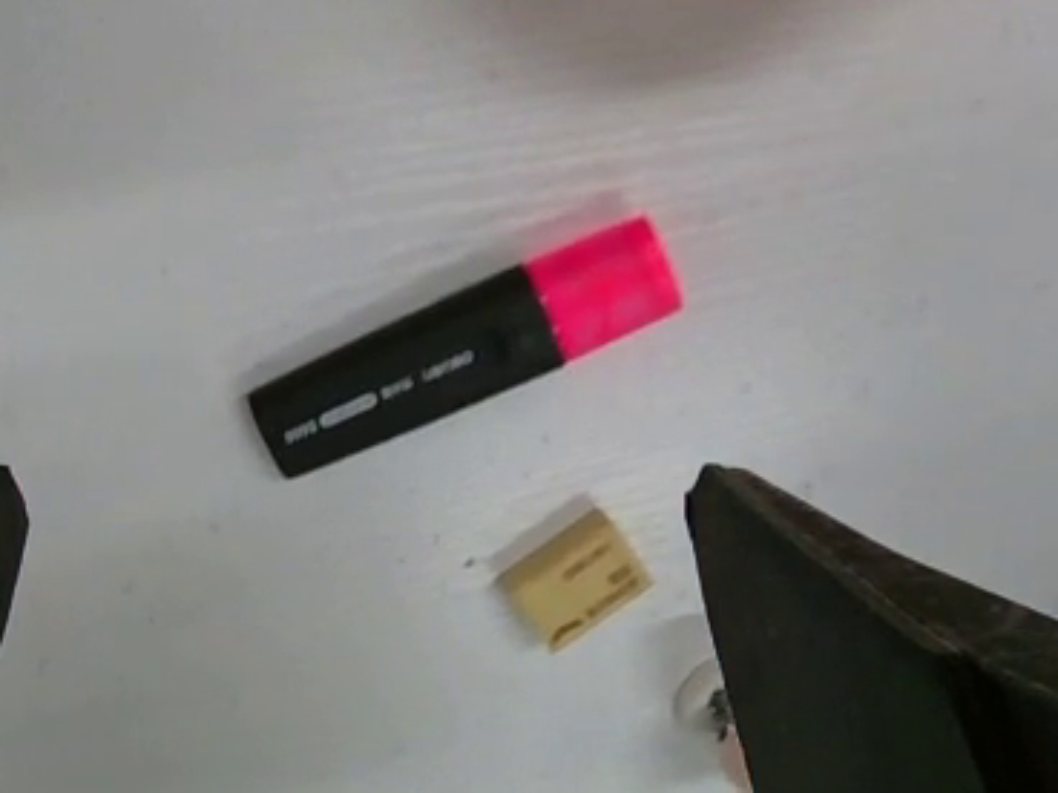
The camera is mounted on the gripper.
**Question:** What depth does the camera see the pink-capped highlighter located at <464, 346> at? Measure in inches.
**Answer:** 10.3

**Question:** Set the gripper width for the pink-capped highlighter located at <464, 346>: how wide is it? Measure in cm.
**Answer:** 2.6

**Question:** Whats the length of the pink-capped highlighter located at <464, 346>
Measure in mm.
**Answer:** 106

